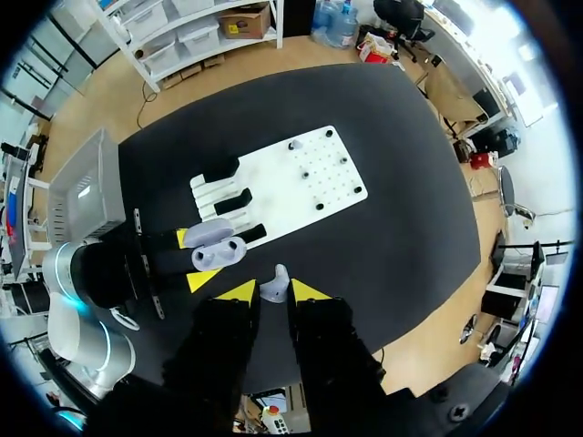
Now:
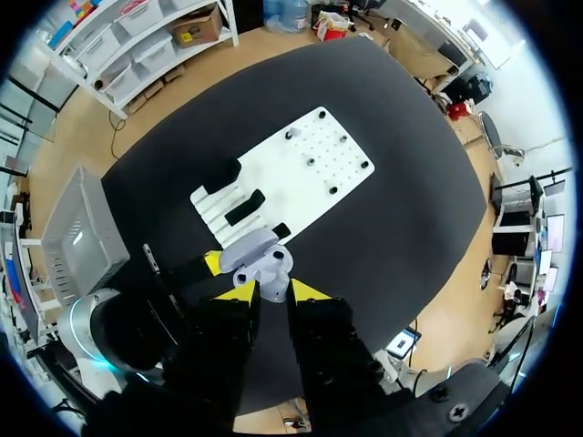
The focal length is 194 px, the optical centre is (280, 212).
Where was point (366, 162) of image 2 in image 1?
[360, 188]
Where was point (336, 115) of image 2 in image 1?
[343, 136]
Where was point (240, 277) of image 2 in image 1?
[198, 254]
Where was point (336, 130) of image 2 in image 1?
[339, 151]
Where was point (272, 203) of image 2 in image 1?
[260, 204]
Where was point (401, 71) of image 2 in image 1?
[423, 107]
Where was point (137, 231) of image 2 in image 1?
[136, 199]
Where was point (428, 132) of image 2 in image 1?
[435, 173]
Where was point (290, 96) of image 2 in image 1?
[304, 109]
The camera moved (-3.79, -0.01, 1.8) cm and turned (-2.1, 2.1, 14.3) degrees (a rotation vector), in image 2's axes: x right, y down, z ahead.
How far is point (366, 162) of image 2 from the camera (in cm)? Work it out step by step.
Same point in image 1: (360, 188)
Lens distortion: too large to triangulate
Depth by eye: about 30.9 cm
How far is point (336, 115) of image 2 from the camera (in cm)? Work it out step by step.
Same point in image 1: (343, 136)
Lens distortion: too large to triangulate
Depth by eye: about 33.0 cm
